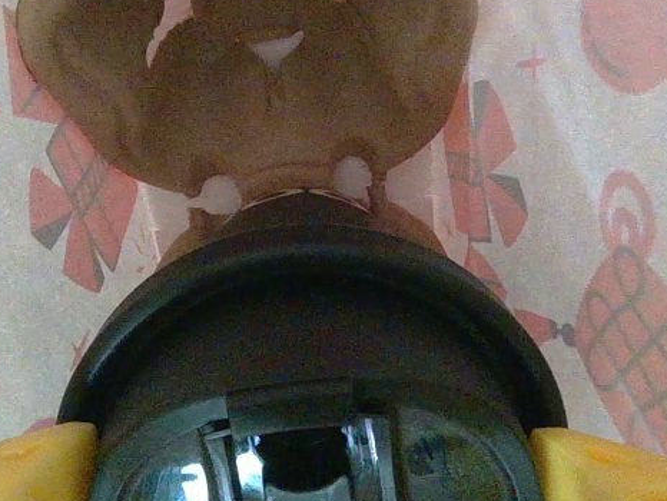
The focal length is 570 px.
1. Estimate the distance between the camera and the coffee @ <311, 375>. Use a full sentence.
From where the picture was taken, the coffee @ <311, 375> is about 7.3 centimetres away.
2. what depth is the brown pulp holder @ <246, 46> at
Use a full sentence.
In this image, the depth of the brown pulp holder @ <246, 46> is roughly 15.8 centimetres.
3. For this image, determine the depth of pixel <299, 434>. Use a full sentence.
Pixel <299, 434> lies at roughly 7.5 centimetres from the camera.
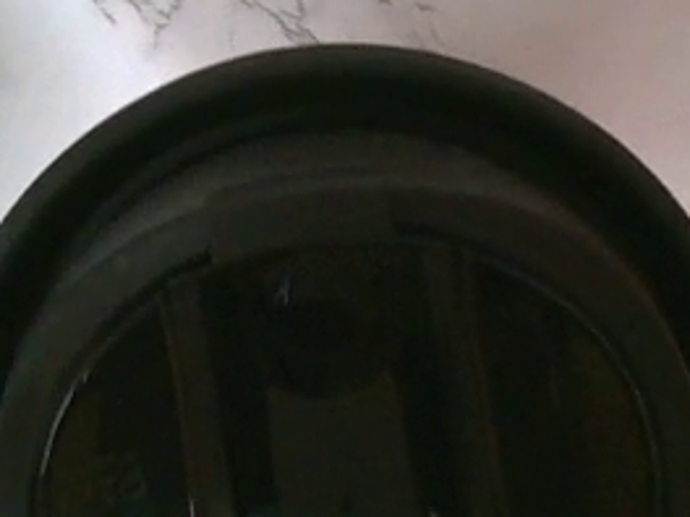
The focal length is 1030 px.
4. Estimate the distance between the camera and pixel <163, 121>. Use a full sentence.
From where the picture was taken, pixel <163, 121> is about 10.5 centimetres away.
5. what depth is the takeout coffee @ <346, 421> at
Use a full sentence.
In this image, the depth of the takeout coffee @ <346, 421> is roughly 9.3 centimetres.
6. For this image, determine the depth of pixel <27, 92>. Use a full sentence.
Pixel <27, 92> lies at roughly 21.0 centimetres from the camera.
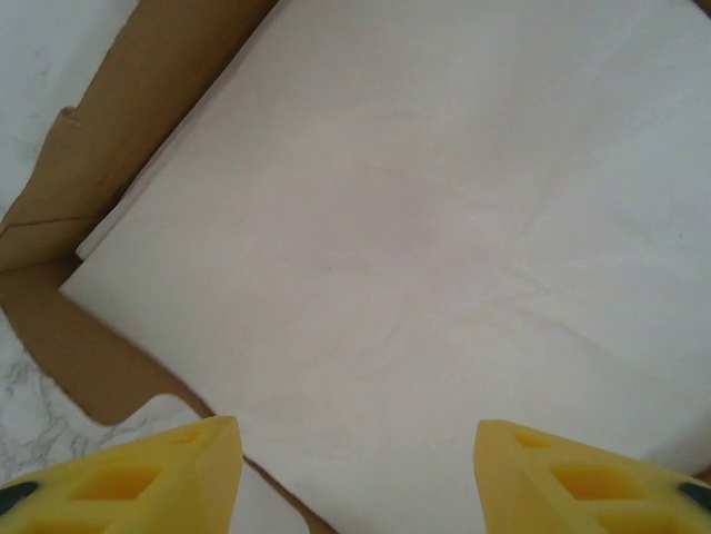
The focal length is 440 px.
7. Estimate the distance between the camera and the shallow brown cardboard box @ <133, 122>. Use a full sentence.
From where the picture was taken, the shallow brown cardboard box @ <133, 122> is about 13.1 centimetres away.
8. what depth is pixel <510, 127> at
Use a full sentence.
In this image, the depth of pixel <510, 127> is roughly 13.2 centimetres.
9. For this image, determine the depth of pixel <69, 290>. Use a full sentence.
Pixel <69, 290> lies at roughly 15.3 centimetres from the camera.
